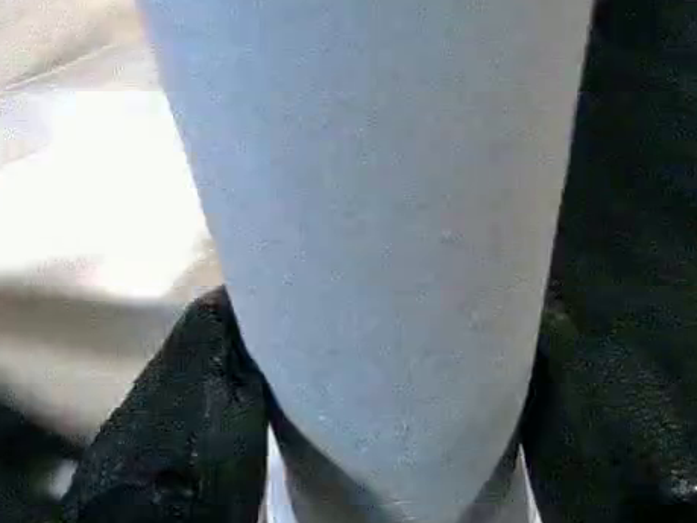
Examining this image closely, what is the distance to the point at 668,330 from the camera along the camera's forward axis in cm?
20.3

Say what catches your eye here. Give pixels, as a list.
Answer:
- white tube leg (365,177)

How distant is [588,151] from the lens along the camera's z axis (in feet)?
0.91

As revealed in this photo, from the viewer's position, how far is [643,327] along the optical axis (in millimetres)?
204

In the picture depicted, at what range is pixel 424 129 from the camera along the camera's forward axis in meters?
0.05

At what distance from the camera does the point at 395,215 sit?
5.2cm
